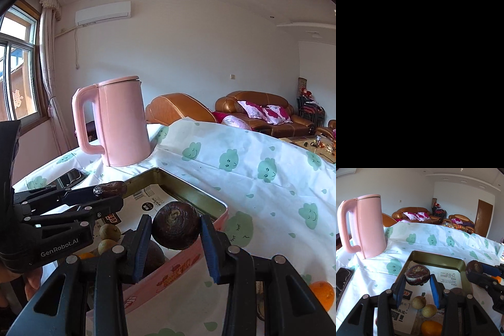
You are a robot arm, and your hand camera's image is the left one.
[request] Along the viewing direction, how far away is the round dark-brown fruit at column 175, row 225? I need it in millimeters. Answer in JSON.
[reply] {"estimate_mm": 107}
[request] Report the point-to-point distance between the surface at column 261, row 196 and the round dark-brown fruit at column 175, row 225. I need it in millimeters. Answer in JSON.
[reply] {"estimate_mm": 210}
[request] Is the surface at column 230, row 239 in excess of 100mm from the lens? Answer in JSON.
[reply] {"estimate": true}
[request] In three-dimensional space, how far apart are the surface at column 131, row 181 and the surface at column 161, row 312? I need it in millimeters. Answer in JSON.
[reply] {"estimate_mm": 193}
